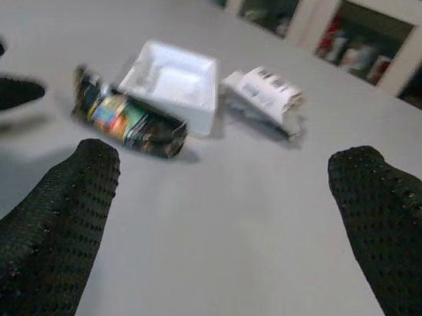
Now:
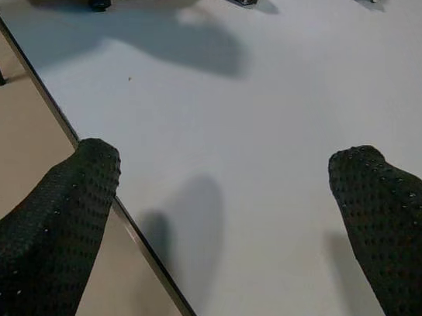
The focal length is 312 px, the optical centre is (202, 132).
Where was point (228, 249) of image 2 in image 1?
out of view
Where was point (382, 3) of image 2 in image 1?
[299, 141]
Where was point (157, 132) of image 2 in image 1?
out of view
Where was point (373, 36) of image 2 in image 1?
[288, 180]
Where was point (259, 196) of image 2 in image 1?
out of view
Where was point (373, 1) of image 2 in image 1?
[289, 141]
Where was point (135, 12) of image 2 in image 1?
hidden
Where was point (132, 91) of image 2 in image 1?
hidden
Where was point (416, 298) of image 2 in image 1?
on the gripper
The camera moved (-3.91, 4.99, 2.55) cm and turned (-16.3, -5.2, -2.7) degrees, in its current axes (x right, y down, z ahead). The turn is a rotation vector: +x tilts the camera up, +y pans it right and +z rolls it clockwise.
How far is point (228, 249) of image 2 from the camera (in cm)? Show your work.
Same point in image 1: out of view, so can't triangulate
Depth ~ 12.7 cm
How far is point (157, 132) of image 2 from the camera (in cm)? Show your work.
Same point in image 1: out of view, so can't triangulate
Depth ~ 15.4 cm
